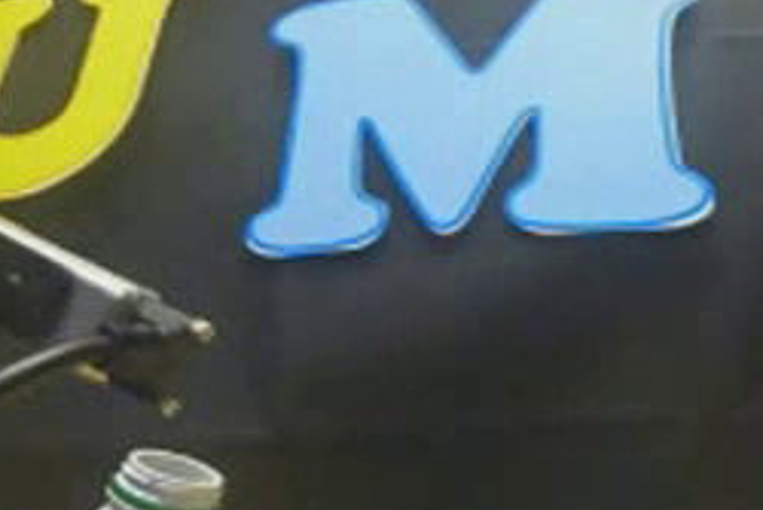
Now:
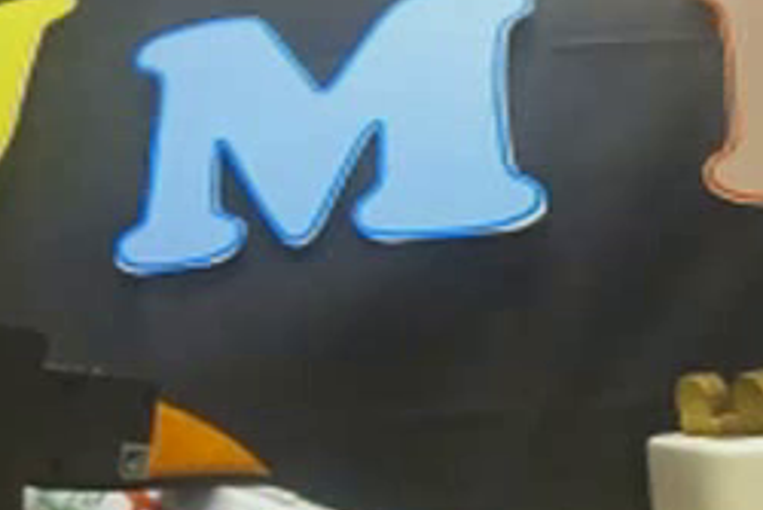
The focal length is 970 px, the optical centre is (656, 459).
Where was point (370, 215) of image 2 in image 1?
[524, 205]
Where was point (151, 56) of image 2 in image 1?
[288, 29]
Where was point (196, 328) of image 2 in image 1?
[333, 315]
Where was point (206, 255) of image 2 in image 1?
[344, 239]
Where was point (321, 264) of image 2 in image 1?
[470, 254]
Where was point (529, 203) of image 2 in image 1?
[695, 199]
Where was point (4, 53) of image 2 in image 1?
[128, 20]
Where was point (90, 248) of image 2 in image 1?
[219, 227]
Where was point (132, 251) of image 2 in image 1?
[265, 232]
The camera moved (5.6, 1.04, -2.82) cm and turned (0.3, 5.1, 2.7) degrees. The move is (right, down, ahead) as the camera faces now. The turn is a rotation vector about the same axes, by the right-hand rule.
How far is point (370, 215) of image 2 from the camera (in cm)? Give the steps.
Same point in image 1: (524, 205)
Lens distortion: too large to triangulate
Depth by eye ~ 76.2 cm
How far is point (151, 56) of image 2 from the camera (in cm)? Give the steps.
Same point in image 1: (288, 29)
Lens distortion: too large to triangulate
Depth by eye ~ 76.5 cm
